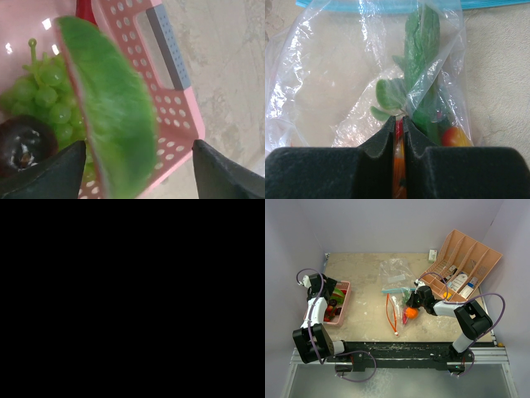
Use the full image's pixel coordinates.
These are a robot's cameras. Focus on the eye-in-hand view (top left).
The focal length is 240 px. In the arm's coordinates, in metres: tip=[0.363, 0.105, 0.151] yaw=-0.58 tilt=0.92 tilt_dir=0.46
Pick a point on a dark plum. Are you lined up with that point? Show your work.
Dark plum: at (15, 146)
Spot straight below the gripper: (85, 123)
Error right in the picture ~ -0.061 m
Error up in the picture ~ -0.008 m
Picture right, in the arm's axes = (cos(yaw), sin(yaw)) = (cos(-0.58), sin(-0.58)) = (0.836, -0.548)
Picture up, in the arm's axes = (-sin(yaw), cos(yaw)) = (0.548, 0.836)
Move = error right * picture right + error up * picture up = -0.061 * (0.836, -0.548) + (-0.008) * (0.548, 0.836) = (-0.055, 0.027) m
Goal = tip + move = (0.363, 0.105) + (-0.055, 0.027) = (0.308, 0.132) m
Length of the move = sqrt((-0.055)**2 + 0.027**2) = 0.061 m
Lined up (within 0.02 m)? 0.061 >= 0.02, so no
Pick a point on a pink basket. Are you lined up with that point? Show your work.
Pink basket: at (131, 8)
Spot straight below the gripper: (85, 123)
Error right in the picture ~ 0.036 m
Error up in the picture ~ 0.105 m
Picture right, in the arm's axes = (cos(yaw), sin(yaw)) = (cos(-0.58), sin(-0.58)) = (0.836, -0.548)
Picture up, in the arm's axes = (-sin(yaw), cos(yaw)) = (0.548, 0.836)
Move = error right * picture right + error up * picture up = 0.036 * (0.836, -0.548) + 0.105 * (0.548, 0.836) = (0.088, 0.068) m
Goal = tip + move = (0.363, 0.105) + (0.088, 0.068) = (0.451, 0.173) m
Length of the move = sqrt(0.088**2 + 0.068**2) = 0.111 m
Lined up (within 0.02 m)? 0.111 >= 0.02, so no
